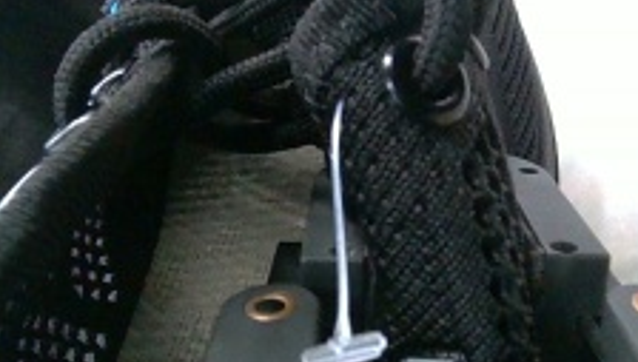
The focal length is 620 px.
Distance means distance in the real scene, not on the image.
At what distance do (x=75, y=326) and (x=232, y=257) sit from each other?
3.0 centimetres

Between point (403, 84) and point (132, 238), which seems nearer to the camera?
point (403, 84)

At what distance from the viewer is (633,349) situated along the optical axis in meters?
0.064

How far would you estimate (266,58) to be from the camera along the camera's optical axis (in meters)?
0.093

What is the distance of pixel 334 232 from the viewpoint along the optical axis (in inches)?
3.19

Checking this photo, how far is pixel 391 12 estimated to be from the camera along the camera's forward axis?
76 mm

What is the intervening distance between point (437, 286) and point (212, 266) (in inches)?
1.94

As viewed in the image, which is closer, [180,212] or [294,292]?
[294,292]

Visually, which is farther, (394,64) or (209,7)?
(209,7)

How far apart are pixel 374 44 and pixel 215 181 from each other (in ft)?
0.151

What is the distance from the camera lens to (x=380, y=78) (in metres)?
0.076

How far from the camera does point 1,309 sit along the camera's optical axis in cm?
7.3

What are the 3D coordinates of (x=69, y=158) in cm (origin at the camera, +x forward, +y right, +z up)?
(8.0, -3.1, 0.3)

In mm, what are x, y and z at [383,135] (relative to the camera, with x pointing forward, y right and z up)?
(76, 8, 6)

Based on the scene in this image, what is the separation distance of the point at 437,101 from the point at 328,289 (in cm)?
2.7

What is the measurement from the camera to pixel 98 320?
0.303 ft

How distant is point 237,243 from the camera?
111 mm

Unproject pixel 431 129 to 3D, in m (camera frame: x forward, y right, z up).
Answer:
(0.075, 0.014, 0.006)

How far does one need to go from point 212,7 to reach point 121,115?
2.3cm

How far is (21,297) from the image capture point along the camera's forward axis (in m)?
0.076

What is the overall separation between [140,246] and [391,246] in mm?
45
